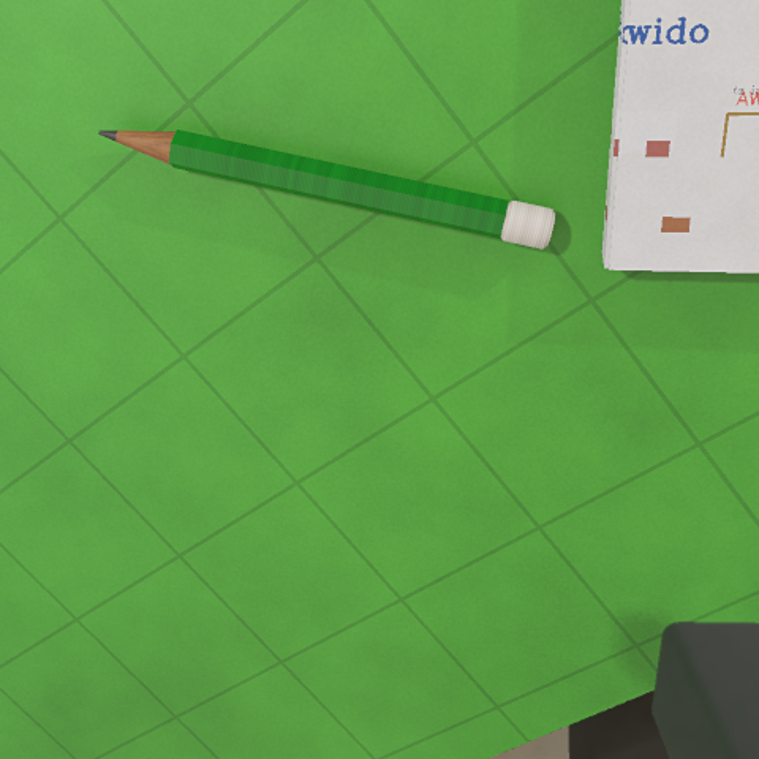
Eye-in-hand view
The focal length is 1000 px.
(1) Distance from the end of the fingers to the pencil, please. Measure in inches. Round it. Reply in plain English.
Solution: It measures 6 inches.
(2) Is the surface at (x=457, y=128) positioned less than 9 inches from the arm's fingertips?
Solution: yes
